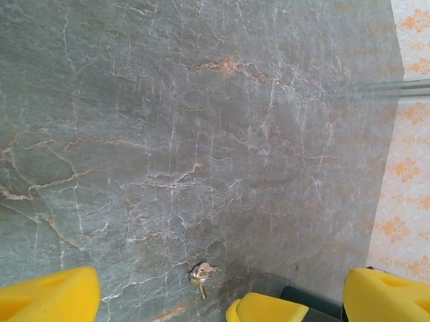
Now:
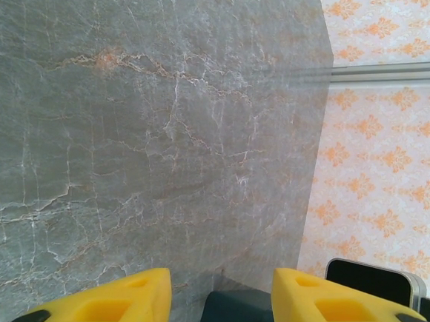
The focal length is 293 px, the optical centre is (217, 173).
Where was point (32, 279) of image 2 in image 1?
[167, 236]
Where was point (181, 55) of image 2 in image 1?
[277, 64]
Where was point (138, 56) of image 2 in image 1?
[247, 64]
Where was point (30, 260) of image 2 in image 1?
[168, 221]
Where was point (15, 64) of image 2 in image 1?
[174, 67]
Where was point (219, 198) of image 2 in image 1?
[297, 196]
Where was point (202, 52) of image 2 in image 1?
[292, 63]
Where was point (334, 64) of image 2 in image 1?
[405, 78]
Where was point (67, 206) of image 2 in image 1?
[193, 181]
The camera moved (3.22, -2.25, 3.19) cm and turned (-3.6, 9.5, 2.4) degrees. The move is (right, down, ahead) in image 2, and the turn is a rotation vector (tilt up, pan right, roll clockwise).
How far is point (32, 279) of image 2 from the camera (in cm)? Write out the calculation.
Same point in image 1: (167, 236)
Lens distortion: small
Corrected for the turn = (167, 236) rotated by (3.6, -9.5, -2.4) degrees = (118, 222)
Shift in x = 118 - 32 = 86 px
Pixels from centre = 118 - 217 = -99 px
Depth = (focal length * move right - pixels from centre * move ahead) / shift = (293 * 3.22 - (-99) * 3.19) / 86 = (943.46 - (-315.81)) / 86 = 1259.27 / 86 = 14.6 cm
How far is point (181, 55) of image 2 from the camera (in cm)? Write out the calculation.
Same point in image 1: (277, 64)
Lens distortion: small
Corrected for the turn = (277, 64) rotated by (3.6, -9.5, -2.4) degrees = (223, 43)
Shift in x = 223 - 181 = 42 px
Pixels from centre = 223 - 217 = 6 px
Depth = (focal length * move right - pixels from centre * move ahead) / shift = (293 * 3.22 - 6 * 3.19) / 42 = (943.46 - 19.14) / 42 = 924.32 / 42 = 22.0 cm
